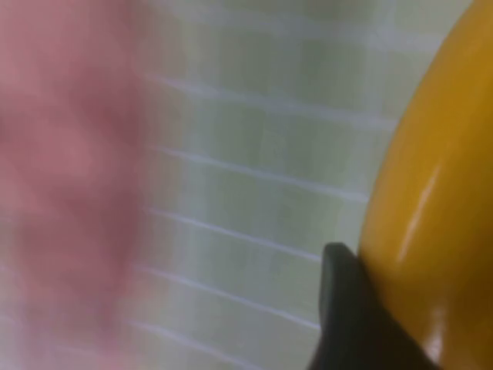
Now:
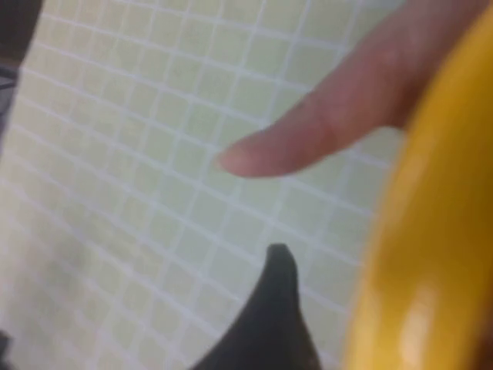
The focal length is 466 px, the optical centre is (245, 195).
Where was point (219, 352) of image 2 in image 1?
on the gripper
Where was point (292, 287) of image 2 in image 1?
on the gripper
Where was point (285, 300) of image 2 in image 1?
on the gripper
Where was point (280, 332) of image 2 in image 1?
on the gripper
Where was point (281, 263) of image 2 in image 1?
on the gripper
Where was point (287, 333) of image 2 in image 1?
on the gripper
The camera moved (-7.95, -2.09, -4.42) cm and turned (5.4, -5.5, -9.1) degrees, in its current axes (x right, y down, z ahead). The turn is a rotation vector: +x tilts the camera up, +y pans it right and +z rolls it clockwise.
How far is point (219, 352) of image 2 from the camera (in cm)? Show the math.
In image 1: it moves with the camera, so can't triangulate
Depth ≈ 6.7 cm
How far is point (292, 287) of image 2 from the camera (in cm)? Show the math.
In image 1: it moves with the camera, so can't triangulate
Depth ≈ 9.3 cm
